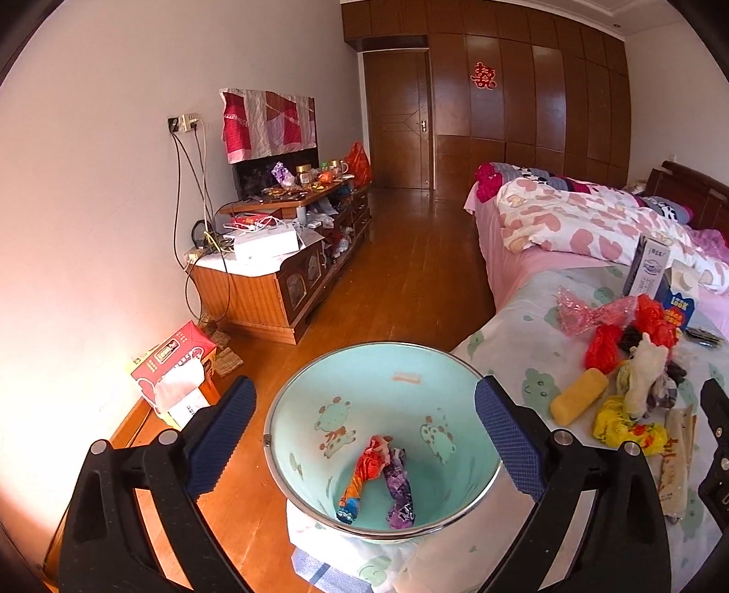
the pale green trash bin near column 318, row 394 ↔ the cluttered TV cabinet near column 243, row 299 distance: 0.938 m
nearer item, the surface at column 533, row 227 vs the round table near column 503, row 339: the round table near column 503, row 339
the cluttered TV cabinet near column 243, row 299 range from camera: 1.132 m
the surface at column 508, row 254 depth estimate: 1.040 m
